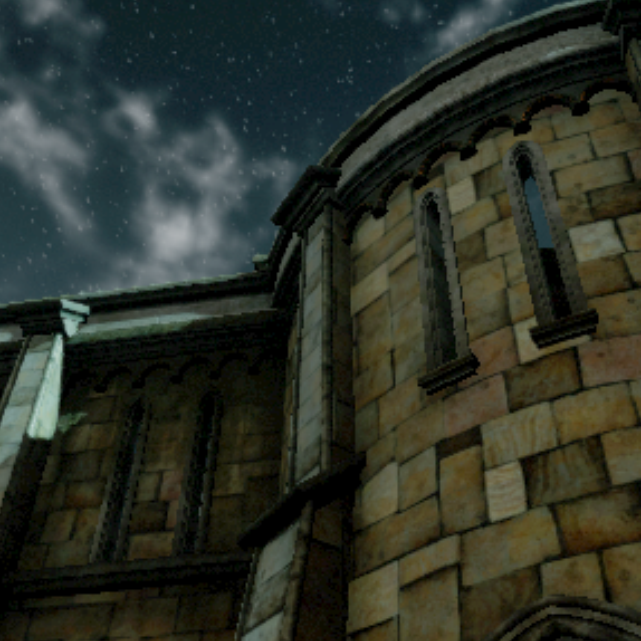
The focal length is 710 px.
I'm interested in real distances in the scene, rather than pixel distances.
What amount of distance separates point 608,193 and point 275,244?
493cm

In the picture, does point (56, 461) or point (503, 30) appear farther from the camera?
point (56, 461)

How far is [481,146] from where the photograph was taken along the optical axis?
25.2 feet

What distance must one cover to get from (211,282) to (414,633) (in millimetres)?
7066

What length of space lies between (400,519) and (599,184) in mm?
3538

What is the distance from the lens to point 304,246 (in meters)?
8.82

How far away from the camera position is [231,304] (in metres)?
10.6

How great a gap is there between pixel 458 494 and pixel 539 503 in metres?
0.67

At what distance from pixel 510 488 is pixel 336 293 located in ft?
11.3

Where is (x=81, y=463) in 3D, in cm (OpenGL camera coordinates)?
(-299, -184, -918)

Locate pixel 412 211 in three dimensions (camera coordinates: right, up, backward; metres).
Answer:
(1.00, 1.12, -7.78)

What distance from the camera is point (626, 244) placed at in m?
5.90

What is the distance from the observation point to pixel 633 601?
378cm

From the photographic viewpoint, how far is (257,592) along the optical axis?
5.54 m

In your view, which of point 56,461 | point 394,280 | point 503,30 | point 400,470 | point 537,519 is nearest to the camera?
point 537,519

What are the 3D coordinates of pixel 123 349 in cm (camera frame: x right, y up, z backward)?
(-267, -45, -1024)

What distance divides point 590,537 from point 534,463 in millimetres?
735

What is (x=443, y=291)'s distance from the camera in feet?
22.7

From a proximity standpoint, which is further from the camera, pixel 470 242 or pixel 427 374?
pixel 470 242

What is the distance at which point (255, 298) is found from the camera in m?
10.6

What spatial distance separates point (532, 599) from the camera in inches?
162

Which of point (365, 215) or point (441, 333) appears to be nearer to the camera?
point (441, 333)

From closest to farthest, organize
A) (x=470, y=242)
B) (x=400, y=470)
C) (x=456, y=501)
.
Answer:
(x=456, y=501) < (x=400, y=470) < (x=470, y=242)
